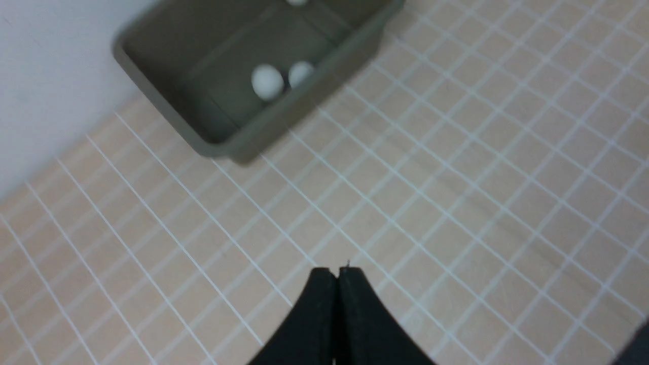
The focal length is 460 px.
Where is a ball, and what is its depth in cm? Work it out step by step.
Position in the image: (266, 76)
Edge pixels: (255, 93), (278, 70)
Size in the image = √((278 - 255)² + (93 - 70)²) = 33 px
Real size ≈ 4.0 cm
Distance from the camera = focal length · real size / size in the image = 460 · 4.0 / 33 = 55.8 cm
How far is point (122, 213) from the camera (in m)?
0.566
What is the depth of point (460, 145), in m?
0.543
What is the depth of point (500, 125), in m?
0.547
